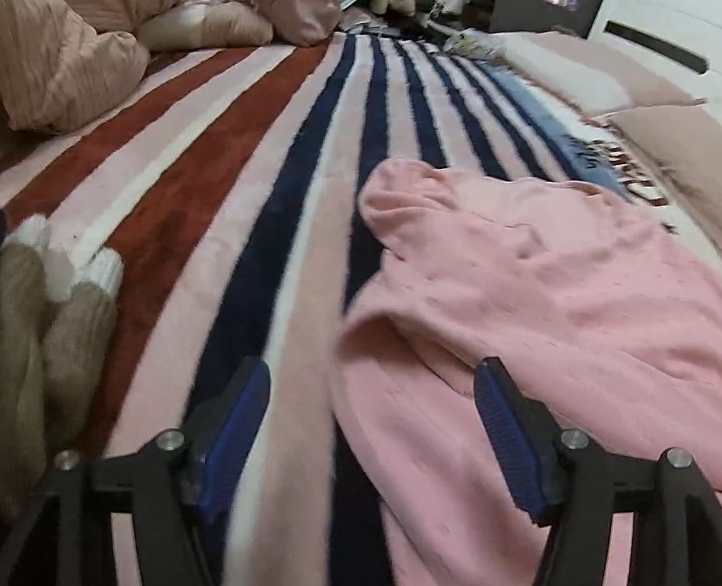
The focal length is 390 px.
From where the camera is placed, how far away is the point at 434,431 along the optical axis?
15.3cm

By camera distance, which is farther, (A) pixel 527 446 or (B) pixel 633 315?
(B) pixel 633 315

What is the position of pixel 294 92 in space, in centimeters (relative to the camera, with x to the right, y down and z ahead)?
(-10.1, -29.4, 50.9)

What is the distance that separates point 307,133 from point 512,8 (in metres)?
1.222

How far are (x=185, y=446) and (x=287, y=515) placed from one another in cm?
8.5

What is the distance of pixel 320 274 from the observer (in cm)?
24.3

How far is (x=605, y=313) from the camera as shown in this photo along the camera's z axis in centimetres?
23.1

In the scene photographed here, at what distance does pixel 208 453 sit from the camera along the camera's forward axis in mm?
74

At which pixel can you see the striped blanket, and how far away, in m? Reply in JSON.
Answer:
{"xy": [224, 189], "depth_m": 0.297}

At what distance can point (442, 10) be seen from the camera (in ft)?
4.562

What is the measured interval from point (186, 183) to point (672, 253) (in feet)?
1.527

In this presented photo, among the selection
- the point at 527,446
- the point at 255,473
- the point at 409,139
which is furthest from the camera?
the point at 409,139

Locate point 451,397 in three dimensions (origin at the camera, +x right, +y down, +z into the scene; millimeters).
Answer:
(41, 48, 169)

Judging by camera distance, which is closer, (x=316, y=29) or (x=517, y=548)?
(x=517, y=548)

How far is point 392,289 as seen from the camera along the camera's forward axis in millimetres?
190

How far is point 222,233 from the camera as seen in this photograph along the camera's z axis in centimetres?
25.8

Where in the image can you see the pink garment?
(551, 291)

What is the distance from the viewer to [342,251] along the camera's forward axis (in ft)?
0.861

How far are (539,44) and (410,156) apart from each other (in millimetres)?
918
